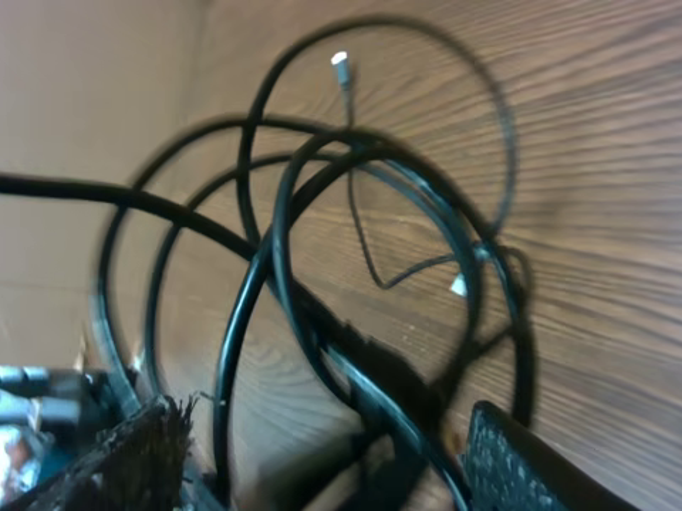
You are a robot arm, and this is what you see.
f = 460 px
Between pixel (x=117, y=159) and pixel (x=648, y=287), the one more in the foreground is pixel (x=648, y=287).
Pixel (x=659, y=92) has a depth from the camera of 241 mm.
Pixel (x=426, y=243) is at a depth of 354 mm.
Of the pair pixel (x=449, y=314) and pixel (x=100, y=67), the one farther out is pixel (x=100, y=67).
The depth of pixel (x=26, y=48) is 765 mm.
